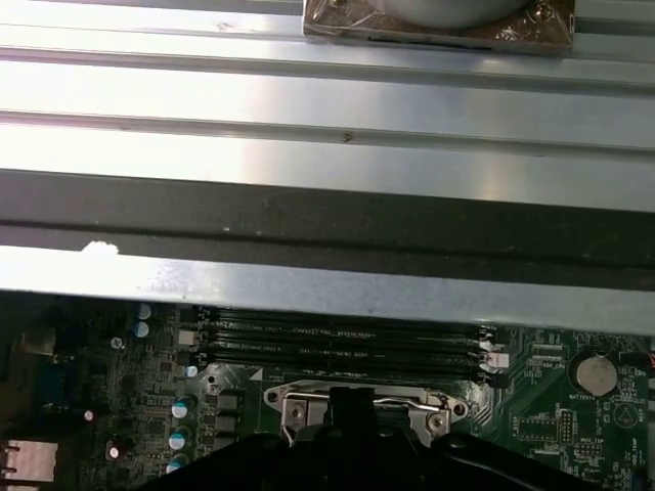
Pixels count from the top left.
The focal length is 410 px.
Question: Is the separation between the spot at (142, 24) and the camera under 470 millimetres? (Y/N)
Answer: Y.

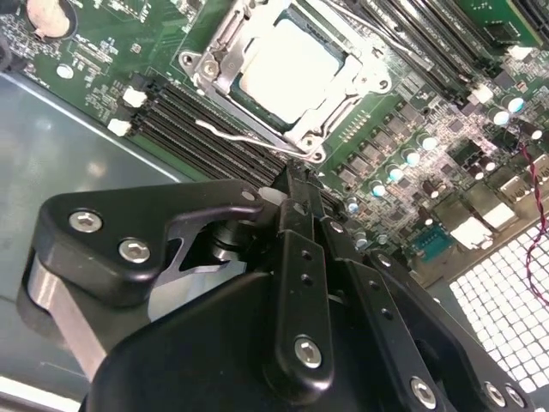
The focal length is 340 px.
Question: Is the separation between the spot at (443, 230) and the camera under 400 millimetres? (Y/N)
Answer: Y.

